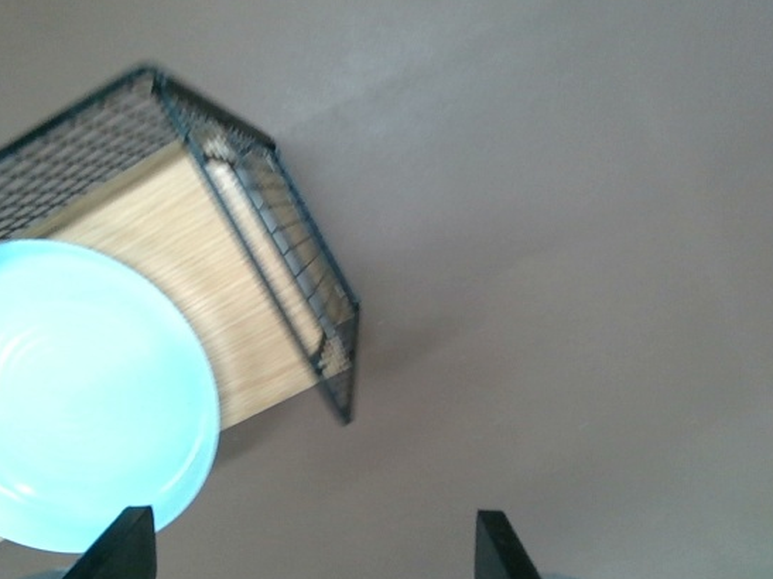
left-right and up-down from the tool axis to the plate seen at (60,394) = 6.3 inches to the left and 0.1 inches up
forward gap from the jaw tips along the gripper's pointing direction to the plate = 6.0 inches
